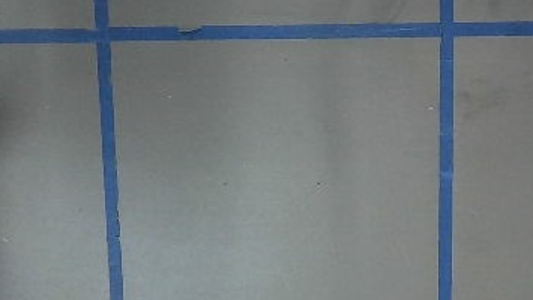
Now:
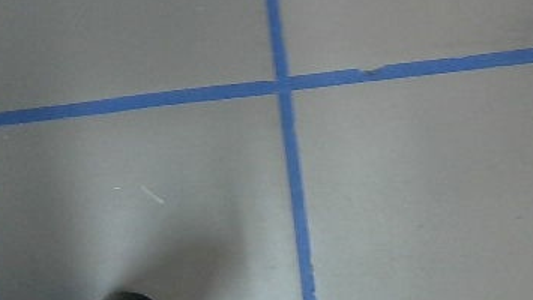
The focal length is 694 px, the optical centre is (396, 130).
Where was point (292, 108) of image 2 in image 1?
[109, 58]
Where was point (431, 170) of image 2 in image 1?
[240, 130]
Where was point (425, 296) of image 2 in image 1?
[226, 249]
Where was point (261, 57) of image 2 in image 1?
[83, 6]
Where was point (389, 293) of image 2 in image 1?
[192, 243]
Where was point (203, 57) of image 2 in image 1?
out of view
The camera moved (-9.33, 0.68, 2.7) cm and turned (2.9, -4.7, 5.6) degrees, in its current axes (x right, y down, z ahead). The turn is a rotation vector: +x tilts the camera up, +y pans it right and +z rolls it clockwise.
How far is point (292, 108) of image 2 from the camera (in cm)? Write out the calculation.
Same point in image 1: (109, 58)
Lens distortion: small
Corrected for the turn = (109, 58) rotated by (-2.9, 4.7, -5.6) degrees = (171, 120)
Shift in x = 171 - 292 = -121 px
Pixels from centre = 171 - 396 = -225 px
Depth = (focal length * move right - pixels from centre * move ahead) / shift = (694 * (-9.33) - (-225) * 2.7) / (-121) = (-6475.02 - (-607.5)) / (-121) = -5867.52 / (-121) = 48.5 cm
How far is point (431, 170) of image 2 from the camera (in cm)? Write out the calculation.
Same point in image 1: (240, 130)
Lens distortion: small
Corrected for the turn = (240, 130) rotated by (-2.9, 4.7, -5.6) degrees = (301, 177)
Shift in x = 301 - 431 = -130 px
Pixels from centre = 301 - 396 = -95 px
Depth = (focal length * move right - pixels from centre * move ahead) / shift = (694 * (-9.33) - (-95) * 2.7) / (-130) = (-6475.02 - (-256.5)) / (-130) = -6218.52 / (-130) = 47.8 cm
